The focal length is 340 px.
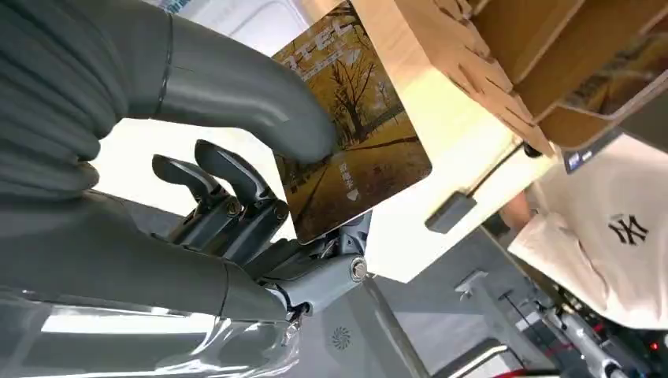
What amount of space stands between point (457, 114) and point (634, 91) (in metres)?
0.21

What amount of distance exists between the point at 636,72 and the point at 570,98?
2.8cm

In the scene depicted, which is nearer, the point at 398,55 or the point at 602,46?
the point at 602,46

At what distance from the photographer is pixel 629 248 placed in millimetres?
706

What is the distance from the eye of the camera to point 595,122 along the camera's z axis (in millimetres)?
201

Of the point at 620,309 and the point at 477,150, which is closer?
the point at 477,150

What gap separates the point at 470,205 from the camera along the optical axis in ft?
1.62

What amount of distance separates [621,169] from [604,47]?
28.96 inches

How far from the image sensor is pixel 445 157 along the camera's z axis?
41.7 cm

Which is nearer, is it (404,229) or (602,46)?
(602,46)

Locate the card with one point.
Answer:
(351, 134)

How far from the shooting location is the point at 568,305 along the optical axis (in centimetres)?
187.4

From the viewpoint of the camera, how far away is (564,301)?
1.90 metres

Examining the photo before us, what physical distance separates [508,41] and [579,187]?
76.8 cm

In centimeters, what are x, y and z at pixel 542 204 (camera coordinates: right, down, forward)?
(53.7, 3.4, 87.1)

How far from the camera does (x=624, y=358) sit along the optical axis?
5.018 ft

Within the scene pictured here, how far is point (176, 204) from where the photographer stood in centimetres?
28.1

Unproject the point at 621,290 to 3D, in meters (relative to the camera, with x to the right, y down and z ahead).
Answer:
(0.595, 0.205, 0.699)
